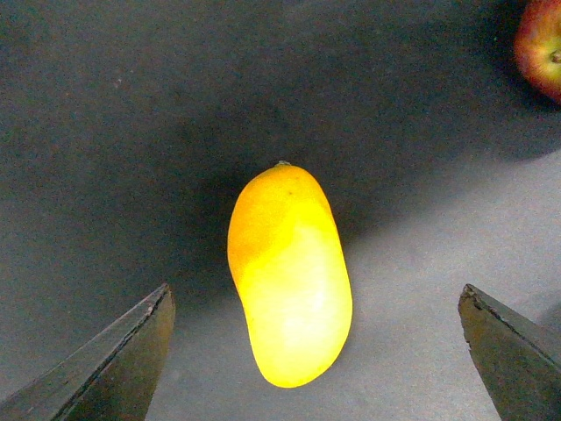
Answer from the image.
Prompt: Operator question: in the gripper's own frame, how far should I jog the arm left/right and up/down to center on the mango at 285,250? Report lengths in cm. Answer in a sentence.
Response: To center the mango at 285,250 on the tool axis, the gripper moves 0.6 cm left and 3.0 cm down.

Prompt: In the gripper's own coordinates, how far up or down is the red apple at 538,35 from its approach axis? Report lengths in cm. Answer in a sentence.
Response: For the arm to point straight at the red apple at 538,35, its up/down shift in the gripper's frame is 6.0 cm up.

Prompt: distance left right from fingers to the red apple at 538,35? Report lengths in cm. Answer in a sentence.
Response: The arm's lateral step to align the jaws with the red apple at 538,35 is 12.5 cm right.

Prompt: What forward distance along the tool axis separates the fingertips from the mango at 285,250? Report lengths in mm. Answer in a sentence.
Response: For the fingertips to be even with the mango at 285,250, the arm must advance 63 mm.

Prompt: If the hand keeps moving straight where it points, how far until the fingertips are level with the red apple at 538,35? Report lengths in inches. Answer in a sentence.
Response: Ignoring sideways offset, the red apple at 538,35 is ahead of the fingertips along the gripper's axis by 5.0 in.

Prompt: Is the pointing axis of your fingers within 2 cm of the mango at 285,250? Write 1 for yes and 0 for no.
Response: 0

